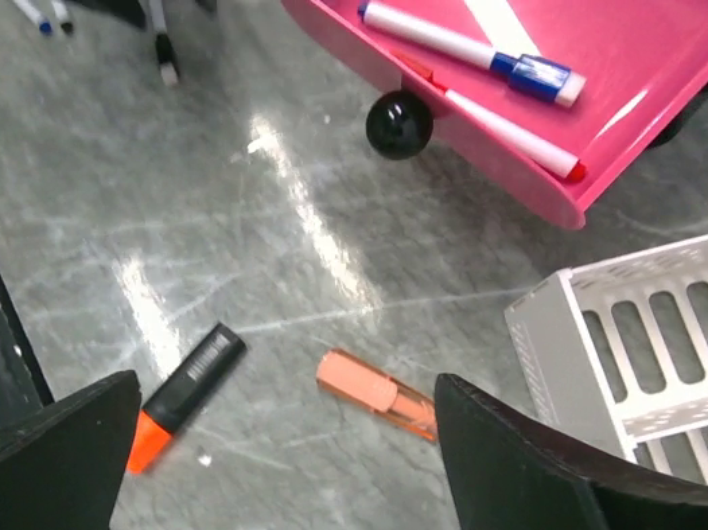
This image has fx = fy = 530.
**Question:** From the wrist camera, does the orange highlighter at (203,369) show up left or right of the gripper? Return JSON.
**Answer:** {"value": "left"}

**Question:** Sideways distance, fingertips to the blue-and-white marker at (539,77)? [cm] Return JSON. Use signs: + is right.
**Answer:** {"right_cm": 10.9}

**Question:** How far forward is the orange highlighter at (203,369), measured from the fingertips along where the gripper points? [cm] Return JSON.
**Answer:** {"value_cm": 10.6}

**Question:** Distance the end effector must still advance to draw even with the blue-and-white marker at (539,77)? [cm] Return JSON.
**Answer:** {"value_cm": 15.2}

